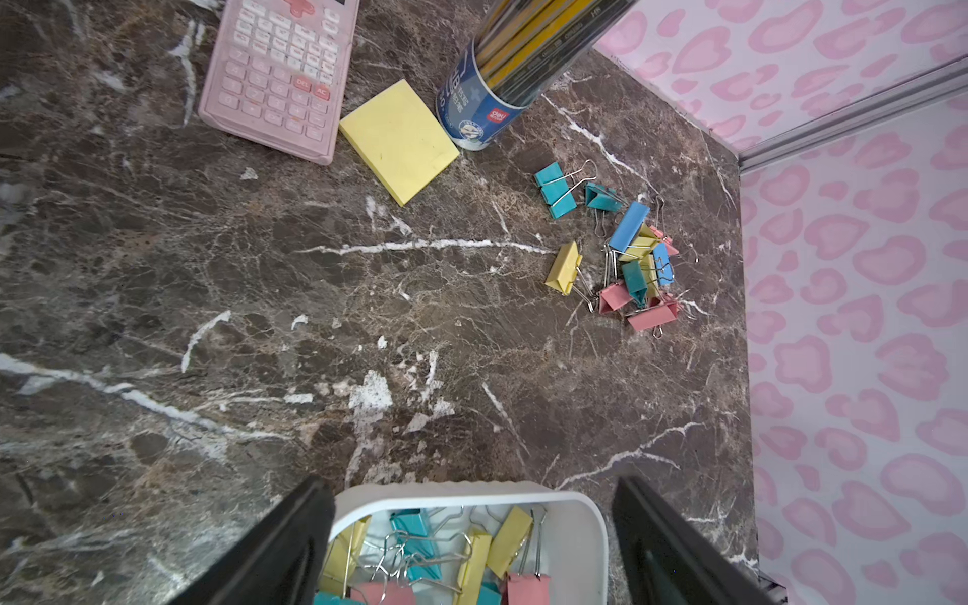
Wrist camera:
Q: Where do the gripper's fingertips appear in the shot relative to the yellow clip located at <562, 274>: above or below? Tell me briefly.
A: The gripper's fingertips appear below the yellow clip located at <562, 274> in the shot.
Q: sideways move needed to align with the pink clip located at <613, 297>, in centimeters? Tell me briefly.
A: Something like 16.5 centimetres to the right.
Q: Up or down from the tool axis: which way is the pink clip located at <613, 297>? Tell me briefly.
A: The gripper should go down.
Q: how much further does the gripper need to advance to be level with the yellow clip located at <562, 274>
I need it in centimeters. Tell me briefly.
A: About 26.8 centimetres.
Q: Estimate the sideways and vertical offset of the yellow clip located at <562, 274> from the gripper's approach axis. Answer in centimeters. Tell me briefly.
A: Shift 9.5 centimetres to the right and 4.9 centimetres down.
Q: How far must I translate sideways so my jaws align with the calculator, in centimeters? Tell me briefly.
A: 13.6 centimetres to the left.
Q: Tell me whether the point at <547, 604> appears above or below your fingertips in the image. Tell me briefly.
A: The point at <547, 604> appears below the fingertips in the image.
